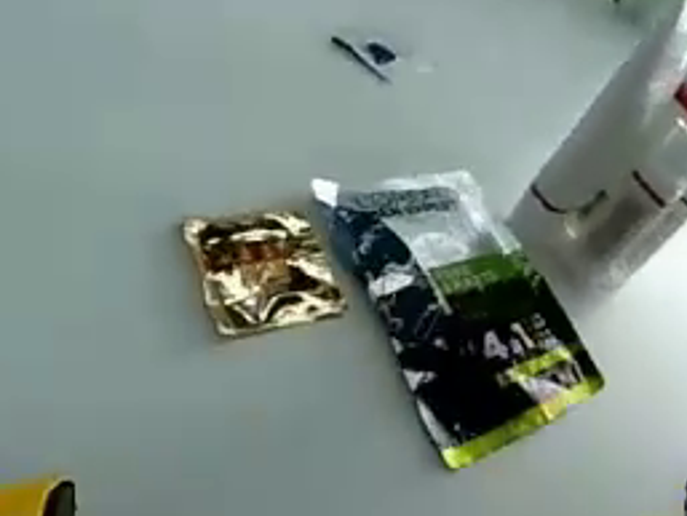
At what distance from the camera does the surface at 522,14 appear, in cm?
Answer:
62.8 centimetres
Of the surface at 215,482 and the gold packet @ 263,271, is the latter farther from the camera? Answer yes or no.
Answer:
yes
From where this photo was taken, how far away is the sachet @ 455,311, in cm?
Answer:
27.4 centimetres
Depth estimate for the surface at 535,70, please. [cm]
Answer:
52.2 centimetres
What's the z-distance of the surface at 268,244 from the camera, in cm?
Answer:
26.4 centimetres
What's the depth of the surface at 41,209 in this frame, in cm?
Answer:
23.0 centimetres
